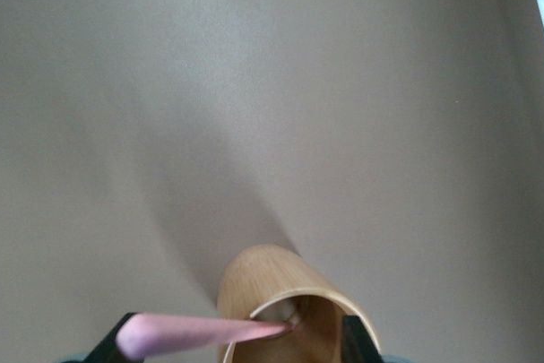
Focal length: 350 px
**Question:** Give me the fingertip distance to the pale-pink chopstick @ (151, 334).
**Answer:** Looks like 65 mm.

